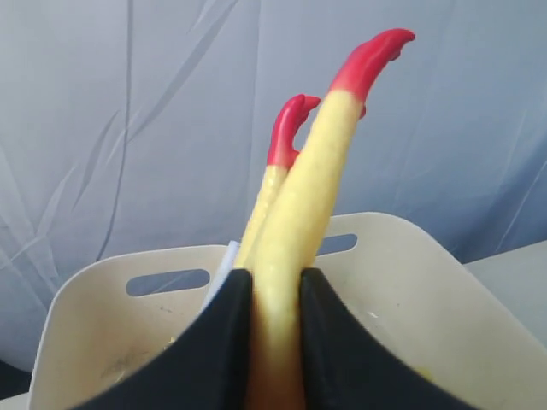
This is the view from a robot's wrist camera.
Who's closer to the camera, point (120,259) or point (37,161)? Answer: point (120,259)
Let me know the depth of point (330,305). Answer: approximately 9.4 centimetres
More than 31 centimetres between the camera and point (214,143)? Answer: yes
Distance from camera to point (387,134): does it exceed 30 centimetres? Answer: yes
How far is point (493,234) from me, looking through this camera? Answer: approximately 87.3 centimetres
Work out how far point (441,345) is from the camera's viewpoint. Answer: approximately 43.6 centimetres
